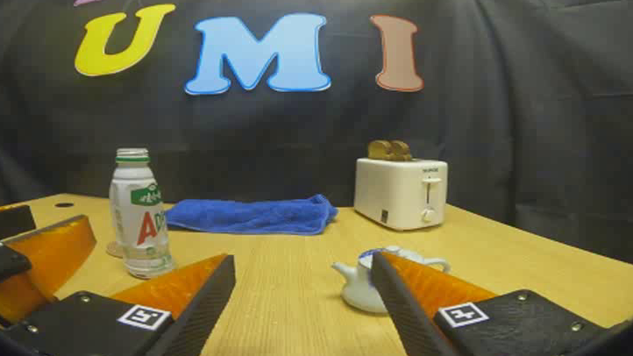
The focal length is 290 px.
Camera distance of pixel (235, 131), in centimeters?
64.8 cm
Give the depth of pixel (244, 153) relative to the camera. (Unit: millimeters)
664 mm
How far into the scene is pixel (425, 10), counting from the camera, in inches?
27.4 in
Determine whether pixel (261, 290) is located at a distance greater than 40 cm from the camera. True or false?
False
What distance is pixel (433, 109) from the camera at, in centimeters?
74.0 cm
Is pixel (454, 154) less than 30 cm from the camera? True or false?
False
